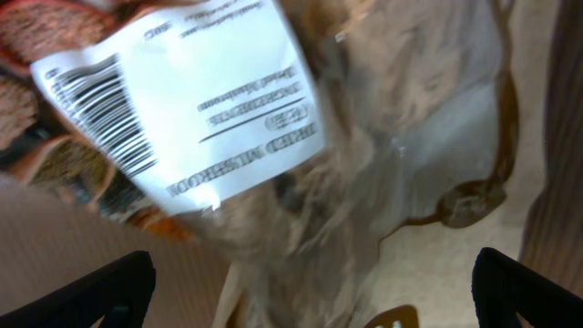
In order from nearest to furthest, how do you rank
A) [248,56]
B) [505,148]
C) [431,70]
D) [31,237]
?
[248,56], [431,70], [505,148], [31,237]

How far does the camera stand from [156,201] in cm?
6.5

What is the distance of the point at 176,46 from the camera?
0.056 metres

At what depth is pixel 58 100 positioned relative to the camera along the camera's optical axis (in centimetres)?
5.9

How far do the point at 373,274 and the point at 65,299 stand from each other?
10.9cm

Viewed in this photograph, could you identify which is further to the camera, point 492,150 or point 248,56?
point 492,150

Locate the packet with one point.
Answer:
[364,137]

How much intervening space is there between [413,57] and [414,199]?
62 mm

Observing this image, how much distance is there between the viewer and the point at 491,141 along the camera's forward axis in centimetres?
10.5

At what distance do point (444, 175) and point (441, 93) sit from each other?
0.037 meters

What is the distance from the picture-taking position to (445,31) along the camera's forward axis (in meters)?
0.074

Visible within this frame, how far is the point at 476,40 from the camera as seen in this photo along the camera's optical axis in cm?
8.1

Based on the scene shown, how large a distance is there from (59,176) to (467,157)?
4.91 inches

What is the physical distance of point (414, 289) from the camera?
13.5 centimetres

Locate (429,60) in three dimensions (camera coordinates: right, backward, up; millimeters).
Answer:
(36, -77, 27)

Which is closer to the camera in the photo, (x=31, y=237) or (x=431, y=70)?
(x=431, y=70)

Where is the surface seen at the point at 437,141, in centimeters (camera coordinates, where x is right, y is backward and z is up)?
(4.9, -10.0, 0.8)

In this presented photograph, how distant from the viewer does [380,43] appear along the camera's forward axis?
6.8cm
